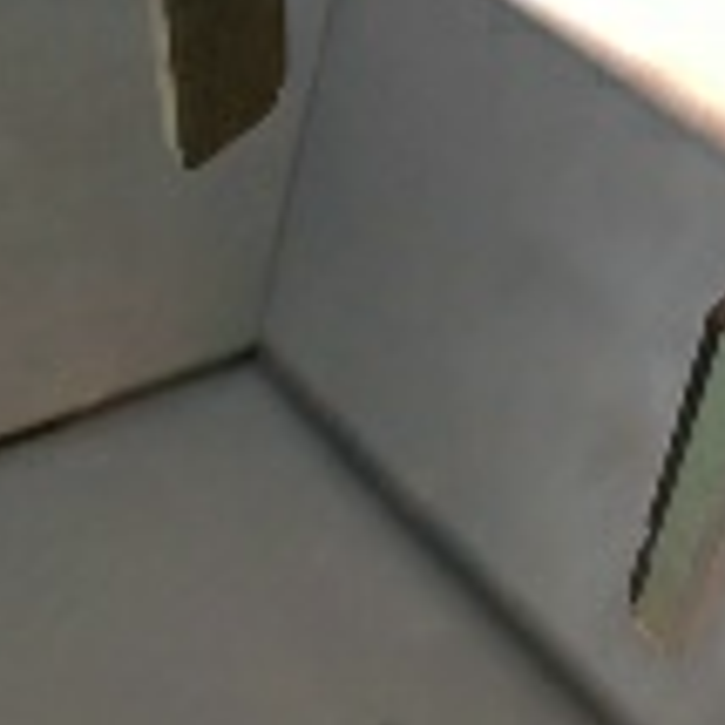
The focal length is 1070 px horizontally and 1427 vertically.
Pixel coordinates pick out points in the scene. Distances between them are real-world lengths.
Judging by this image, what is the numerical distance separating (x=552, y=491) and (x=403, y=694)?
107 mm

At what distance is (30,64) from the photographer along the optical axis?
1.649 feet

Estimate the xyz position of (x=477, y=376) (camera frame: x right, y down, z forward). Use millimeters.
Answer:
(56, 6, 526)

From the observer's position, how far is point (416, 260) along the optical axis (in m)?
0.56

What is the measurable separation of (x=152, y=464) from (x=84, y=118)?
0.13 metres

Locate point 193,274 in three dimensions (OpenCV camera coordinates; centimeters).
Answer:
(-8.7, -3.3, 55.2)

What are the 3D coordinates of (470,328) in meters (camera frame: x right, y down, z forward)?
(0.054, -0.012, 0.536)

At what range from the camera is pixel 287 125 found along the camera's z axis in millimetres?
607

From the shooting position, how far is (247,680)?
1.378ft

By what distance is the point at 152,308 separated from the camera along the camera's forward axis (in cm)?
53.2

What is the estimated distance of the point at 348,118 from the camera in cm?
60.6

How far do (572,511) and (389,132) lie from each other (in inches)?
7.78

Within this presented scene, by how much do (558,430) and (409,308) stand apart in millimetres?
95

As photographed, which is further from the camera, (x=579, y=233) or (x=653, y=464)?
(x=579, y=233)

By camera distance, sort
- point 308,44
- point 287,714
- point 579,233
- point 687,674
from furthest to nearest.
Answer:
point 308,44 > point 579,233 > point 687,674 > point 287,714

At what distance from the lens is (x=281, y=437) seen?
1.767 feet

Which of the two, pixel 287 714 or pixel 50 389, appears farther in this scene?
pixel 50 389

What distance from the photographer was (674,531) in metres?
0.12

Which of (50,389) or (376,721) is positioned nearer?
(376,721)

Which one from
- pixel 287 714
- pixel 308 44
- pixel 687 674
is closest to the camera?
pixel 287 714

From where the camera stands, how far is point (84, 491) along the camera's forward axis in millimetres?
472

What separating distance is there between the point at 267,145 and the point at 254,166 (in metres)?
0.01

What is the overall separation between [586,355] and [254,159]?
19.9 centimetres
